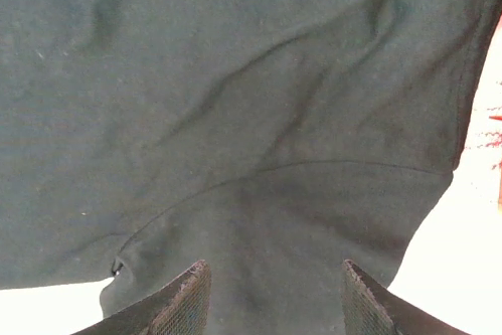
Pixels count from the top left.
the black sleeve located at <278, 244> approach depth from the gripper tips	5 cm
